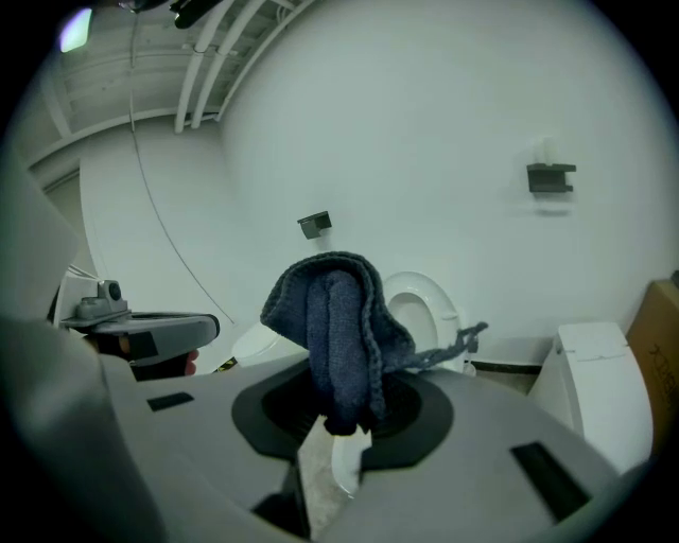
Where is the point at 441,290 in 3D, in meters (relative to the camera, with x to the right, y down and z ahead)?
(0.304, 0.053, 0.444)

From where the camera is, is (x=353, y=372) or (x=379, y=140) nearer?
(x=353, y=372)

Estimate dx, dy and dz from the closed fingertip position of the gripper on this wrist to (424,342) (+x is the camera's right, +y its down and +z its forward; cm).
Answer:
(30.3, 19.5, 40.5)

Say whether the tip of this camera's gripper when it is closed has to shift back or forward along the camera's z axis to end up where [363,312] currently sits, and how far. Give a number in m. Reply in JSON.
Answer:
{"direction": "back", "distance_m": 0.022}

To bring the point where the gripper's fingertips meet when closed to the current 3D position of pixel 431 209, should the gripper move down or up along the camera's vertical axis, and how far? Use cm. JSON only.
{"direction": "up", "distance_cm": 32.5}

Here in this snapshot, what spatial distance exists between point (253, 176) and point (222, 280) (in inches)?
41.34

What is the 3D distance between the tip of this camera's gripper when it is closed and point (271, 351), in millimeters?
1107

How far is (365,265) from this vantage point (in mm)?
95

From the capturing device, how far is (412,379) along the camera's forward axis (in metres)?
0.07

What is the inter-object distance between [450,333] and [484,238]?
42.0 centimetres

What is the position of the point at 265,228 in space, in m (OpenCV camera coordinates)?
(-0.693, -0.401, 1.346)

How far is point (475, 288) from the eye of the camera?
0.62 m

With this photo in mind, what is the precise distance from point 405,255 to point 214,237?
1722mm

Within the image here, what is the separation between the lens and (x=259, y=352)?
933mm

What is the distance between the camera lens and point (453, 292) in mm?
693

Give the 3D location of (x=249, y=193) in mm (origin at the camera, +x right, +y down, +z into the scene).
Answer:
(-861, -739, 1286)

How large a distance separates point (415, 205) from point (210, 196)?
1846 mm

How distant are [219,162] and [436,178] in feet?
6.70

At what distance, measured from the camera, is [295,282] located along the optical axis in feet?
0.32

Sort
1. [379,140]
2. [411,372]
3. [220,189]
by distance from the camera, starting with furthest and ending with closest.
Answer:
[220,189]
[379,140]
[411,372]

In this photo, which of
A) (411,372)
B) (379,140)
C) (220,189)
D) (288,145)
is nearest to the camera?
(411,372)

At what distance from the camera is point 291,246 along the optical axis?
49.26 inches

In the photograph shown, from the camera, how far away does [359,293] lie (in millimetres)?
90

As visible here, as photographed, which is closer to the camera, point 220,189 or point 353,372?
point 353,372

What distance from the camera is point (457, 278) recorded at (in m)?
0.66

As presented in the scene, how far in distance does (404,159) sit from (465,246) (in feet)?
1.49

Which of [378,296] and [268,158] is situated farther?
[268,158]
